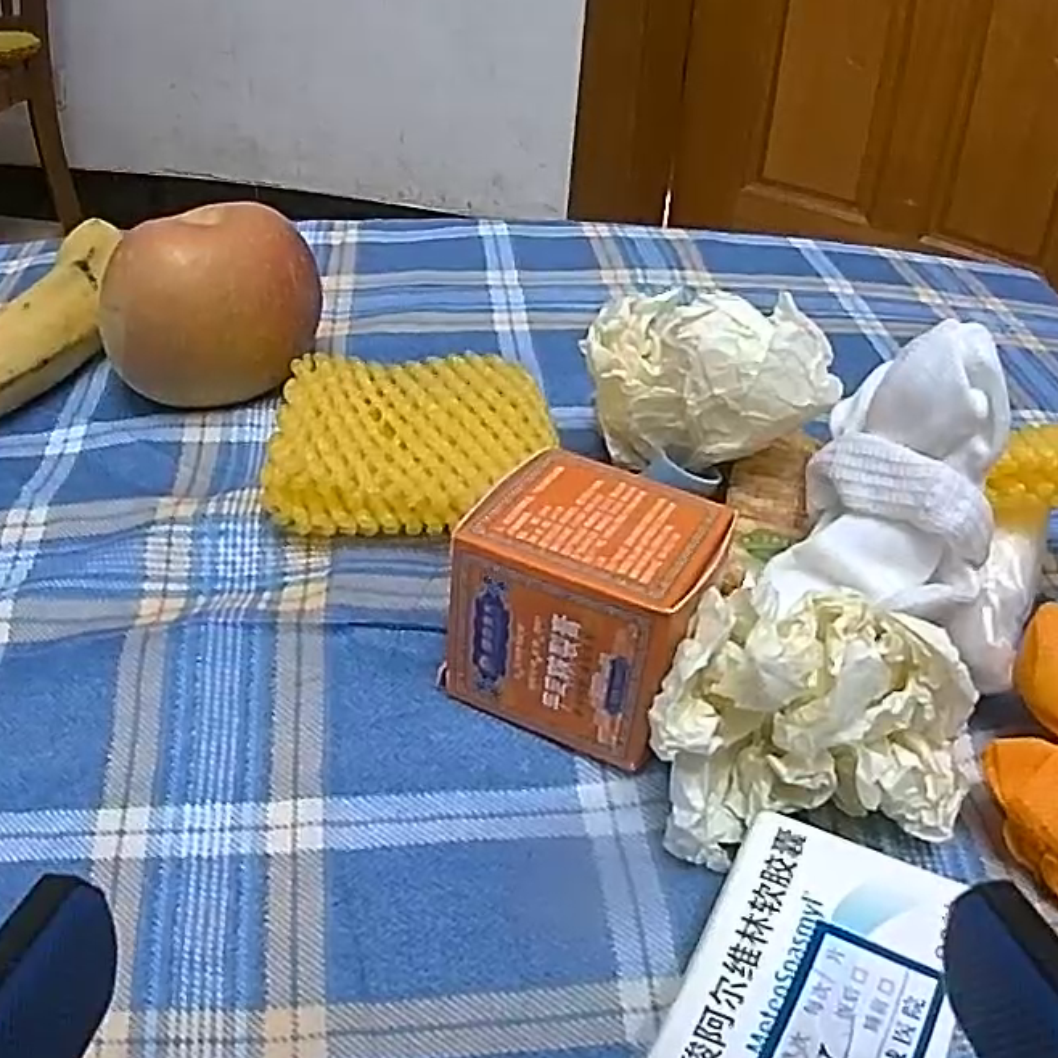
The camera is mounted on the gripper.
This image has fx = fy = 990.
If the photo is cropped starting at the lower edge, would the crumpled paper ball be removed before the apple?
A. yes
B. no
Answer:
A
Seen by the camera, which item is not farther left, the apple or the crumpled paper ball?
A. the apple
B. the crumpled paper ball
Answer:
B
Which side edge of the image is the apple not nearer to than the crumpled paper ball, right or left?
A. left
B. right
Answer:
B
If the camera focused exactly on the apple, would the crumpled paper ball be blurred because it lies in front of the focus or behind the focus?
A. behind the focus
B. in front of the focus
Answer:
B
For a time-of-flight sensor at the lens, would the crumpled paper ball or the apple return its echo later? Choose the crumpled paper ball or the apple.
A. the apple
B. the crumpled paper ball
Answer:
A
